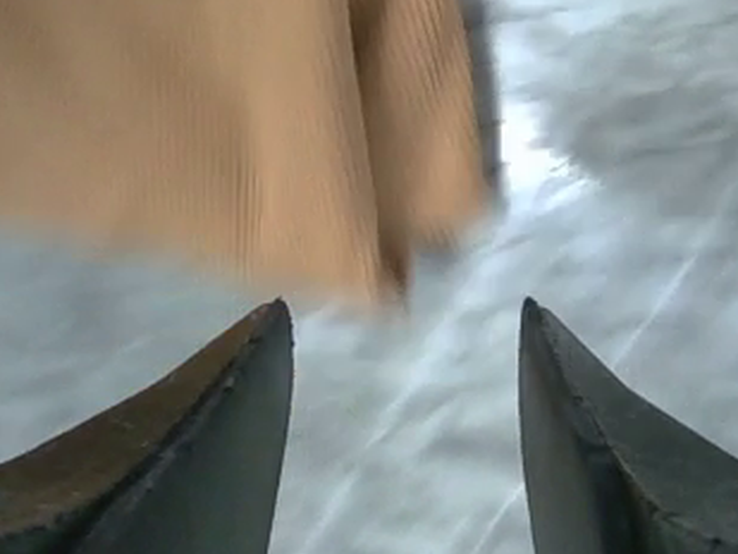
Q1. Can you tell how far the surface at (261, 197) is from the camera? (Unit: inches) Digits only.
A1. 8

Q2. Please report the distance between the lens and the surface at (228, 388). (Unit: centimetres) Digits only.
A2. 11

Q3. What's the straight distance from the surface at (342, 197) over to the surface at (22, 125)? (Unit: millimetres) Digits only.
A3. 86

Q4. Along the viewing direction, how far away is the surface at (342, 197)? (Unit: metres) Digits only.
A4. 0.19

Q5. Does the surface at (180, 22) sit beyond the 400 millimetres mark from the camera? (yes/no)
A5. no

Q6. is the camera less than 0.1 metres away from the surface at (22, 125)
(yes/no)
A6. no

